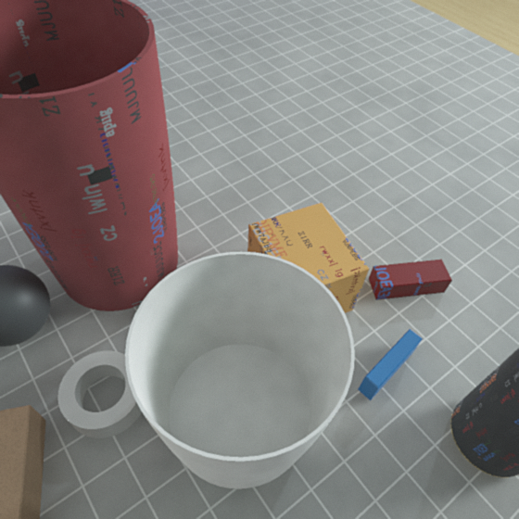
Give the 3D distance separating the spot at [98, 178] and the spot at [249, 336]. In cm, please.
15.1
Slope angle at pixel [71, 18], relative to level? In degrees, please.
90
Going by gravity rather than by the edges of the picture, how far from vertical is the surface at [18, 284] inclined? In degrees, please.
53
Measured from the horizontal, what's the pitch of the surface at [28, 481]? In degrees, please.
89
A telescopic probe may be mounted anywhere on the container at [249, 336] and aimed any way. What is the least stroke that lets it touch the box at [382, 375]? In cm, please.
3.3
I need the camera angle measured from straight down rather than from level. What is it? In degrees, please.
38
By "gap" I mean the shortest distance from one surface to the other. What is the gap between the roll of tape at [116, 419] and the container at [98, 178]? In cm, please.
4.1
